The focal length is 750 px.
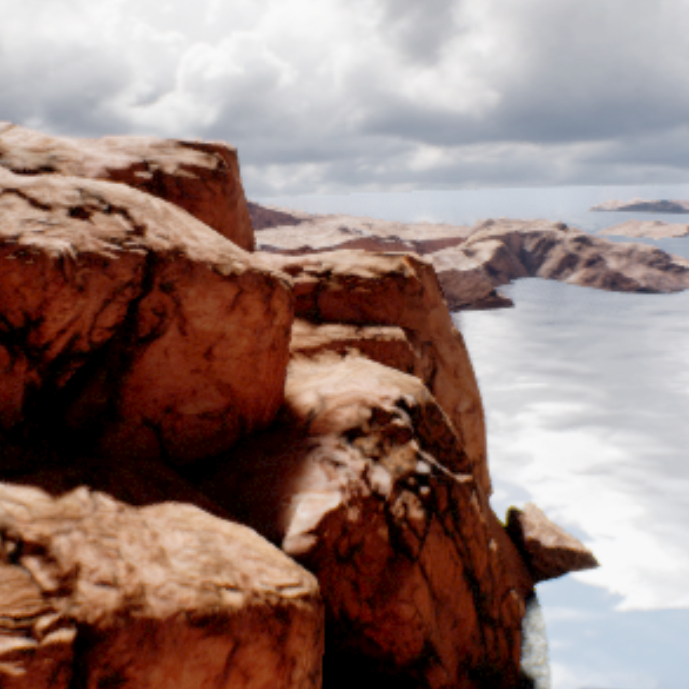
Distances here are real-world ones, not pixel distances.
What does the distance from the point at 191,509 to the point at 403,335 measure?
1106 inches

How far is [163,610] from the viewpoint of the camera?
72.4 feet

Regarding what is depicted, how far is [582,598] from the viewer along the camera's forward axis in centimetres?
4895

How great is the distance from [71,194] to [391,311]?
2753 cm

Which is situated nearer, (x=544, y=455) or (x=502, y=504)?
(x=502, y=504)

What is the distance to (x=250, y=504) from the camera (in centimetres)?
3181

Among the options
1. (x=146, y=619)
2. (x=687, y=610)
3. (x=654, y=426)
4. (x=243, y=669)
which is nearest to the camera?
(x=146, y=619)

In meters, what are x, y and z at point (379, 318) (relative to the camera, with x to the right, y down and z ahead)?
(2.35, -2.00, 53.62)

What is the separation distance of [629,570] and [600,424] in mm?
27070

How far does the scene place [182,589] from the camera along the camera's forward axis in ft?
74.9

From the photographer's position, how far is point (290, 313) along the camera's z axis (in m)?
37.2

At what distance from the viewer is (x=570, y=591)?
49.6 meters

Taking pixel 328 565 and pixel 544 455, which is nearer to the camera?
pixel 328 565

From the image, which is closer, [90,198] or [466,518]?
[90,198]

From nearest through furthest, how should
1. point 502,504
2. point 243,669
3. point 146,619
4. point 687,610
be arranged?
point 146,619
point 243,669
point 687,610
point 502,504

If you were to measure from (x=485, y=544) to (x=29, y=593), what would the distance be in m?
23.7

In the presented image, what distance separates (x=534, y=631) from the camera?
45.6 metres

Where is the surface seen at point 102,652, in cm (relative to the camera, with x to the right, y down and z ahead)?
(-656, 817, 2074)

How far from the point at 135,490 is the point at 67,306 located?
294 inches

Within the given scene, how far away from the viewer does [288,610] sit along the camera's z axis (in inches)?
966

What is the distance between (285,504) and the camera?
30.6 m

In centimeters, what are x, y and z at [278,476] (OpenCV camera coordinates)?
(-290, 546, 3259)

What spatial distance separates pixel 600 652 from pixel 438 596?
1562cm
